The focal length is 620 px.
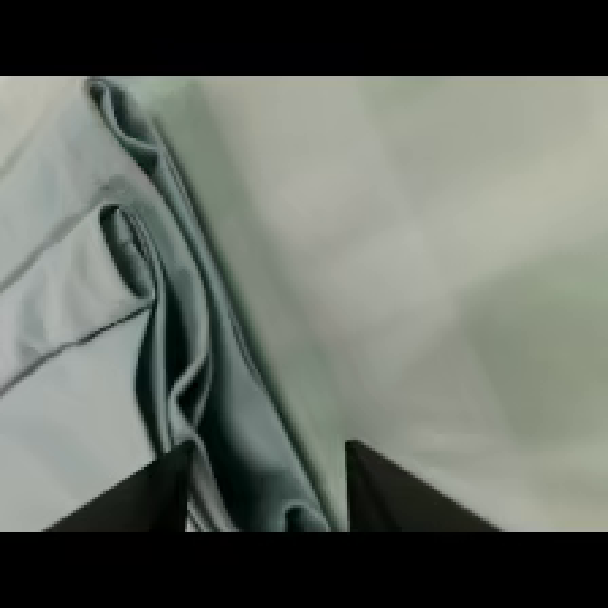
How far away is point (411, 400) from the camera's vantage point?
0.188m

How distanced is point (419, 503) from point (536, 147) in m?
0.087

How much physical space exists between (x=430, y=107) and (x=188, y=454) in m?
0.115

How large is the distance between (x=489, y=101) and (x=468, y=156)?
1.3 cm

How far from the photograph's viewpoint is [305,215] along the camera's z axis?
0.186 meters

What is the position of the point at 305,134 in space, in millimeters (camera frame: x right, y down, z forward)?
(12, -58, 177)

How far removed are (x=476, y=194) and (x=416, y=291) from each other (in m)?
0.031

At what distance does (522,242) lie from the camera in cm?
15.3

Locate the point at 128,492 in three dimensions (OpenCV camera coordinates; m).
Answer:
(-0.032, 0.037, 0.150)

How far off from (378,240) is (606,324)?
61 mm

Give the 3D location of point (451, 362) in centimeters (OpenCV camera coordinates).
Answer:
(5.3, 0.7, 17.5)

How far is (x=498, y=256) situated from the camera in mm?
157

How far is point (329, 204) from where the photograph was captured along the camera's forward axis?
7.09 inches

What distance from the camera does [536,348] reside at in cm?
16.0

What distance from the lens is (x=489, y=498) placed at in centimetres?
18.5

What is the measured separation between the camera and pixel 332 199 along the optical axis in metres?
0.179

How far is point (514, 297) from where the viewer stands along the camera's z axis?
158mm

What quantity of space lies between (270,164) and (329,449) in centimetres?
9.6
